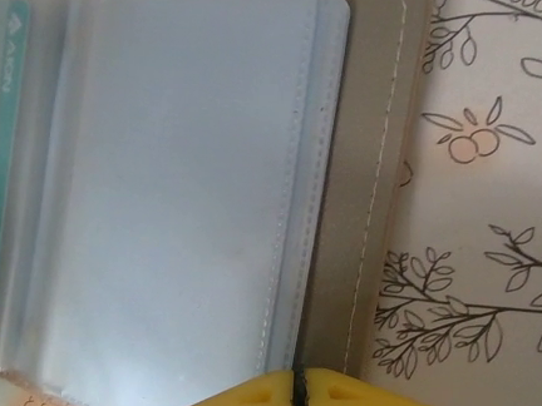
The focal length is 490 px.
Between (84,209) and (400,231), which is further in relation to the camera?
(84,209)

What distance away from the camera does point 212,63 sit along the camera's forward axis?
0.106 metres

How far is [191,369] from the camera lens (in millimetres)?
106

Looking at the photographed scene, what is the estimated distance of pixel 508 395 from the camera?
0.084 meters

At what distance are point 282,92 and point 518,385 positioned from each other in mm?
70

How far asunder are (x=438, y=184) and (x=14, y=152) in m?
0.101

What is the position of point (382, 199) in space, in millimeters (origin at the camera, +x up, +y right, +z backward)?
(1, 21, -92)

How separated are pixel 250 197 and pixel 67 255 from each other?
0.051 meters

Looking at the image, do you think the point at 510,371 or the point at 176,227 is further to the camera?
the point at 176,227

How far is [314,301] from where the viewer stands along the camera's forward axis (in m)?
0.096

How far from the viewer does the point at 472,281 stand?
0.286 ft

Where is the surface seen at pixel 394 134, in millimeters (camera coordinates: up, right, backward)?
(13, 23, -92)

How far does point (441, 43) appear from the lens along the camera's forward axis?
9.0cm

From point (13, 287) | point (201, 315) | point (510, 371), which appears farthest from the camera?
point (13, 287)

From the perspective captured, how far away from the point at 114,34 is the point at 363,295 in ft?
0.271

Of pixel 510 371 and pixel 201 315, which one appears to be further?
pixel 201 315

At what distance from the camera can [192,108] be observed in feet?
0.351

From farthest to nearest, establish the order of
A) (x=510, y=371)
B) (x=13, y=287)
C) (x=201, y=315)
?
(x=13, y=287) > (x=201, y=315) > (x=510, y=371)

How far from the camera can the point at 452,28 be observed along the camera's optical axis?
9.0 centimetres

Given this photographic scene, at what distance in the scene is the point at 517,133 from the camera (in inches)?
3.34

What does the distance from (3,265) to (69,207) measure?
2.5 cm

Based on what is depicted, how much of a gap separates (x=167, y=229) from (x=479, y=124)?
0.219ft

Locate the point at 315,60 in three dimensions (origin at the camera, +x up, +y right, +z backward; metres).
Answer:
(0.028, 0.009, -0.097)
